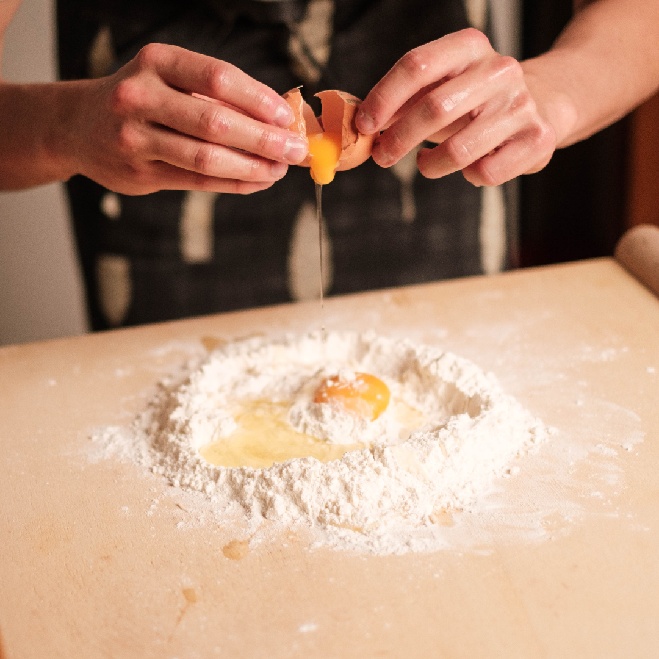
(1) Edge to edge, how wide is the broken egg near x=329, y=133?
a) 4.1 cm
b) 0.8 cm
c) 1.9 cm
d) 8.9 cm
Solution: a
